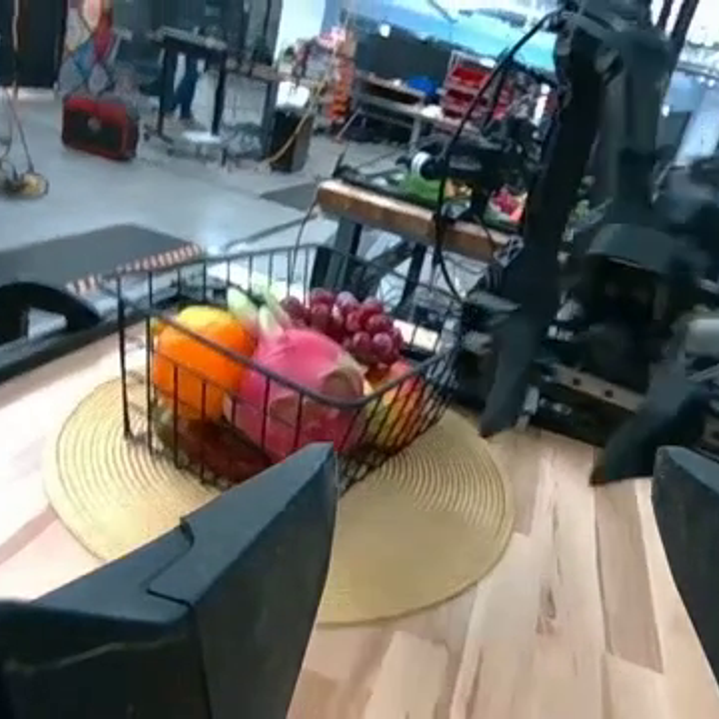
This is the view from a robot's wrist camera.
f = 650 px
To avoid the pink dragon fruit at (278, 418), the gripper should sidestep right.
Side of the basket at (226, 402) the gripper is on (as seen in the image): right
